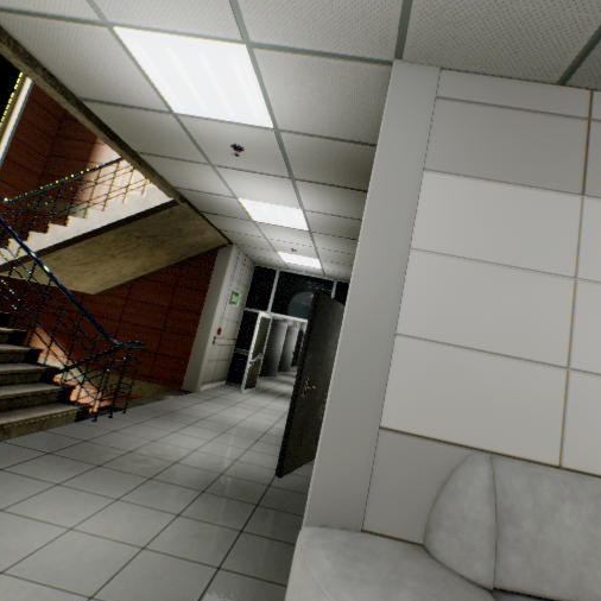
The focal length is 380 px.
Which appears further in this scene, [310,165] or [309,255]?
[309,255]

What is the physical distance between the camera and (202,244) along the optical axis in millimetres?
8053

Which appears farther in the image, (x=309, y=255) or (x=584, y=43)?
(x=309, y=255)

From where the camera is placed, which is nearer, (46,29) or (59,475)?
(46,29)

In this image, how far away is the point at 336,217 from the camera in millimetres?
5416

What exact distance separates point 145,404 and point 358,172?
4974mm

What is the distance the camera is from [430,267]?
211 centimetres

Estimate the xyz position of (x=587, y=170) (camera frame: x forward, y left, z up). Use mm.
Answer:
(2057, -1691, 767)

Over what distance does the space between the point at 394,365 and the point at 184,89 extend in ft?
9.19

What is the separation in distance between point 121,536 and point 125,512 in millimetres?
326

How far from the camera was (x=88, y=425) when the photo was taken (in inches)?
190

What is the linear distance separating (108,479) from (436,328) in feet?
10.2

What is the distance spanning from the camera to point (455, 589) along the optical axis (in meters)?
1.54

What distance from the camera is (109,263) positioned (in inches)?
294

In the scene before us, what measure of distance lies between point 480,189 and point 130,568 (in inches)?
118

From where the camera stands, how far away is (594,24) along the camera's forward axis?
5.59 ft

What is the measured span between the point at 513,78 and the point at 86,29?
9.66 feet

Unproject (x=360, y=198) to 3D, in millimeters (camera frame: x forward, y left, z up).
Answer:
(4538, -746, 1254)

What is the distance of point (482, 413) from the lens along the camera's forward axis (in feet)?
6.48

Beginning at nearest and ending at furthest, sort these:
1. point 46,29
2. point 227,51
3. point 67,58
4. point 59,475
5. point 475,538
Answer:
point 475,538 → point 227,51 → point 46,29 → point 67,58 → point 59,475

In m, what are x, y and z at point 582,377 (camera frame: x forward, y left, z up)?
(1.93, -1.50, -0.40)

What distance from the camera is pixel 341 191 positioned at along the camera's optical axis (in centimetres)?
446

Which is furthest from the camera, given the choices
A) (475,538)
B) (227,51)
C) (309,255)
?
(309,255)
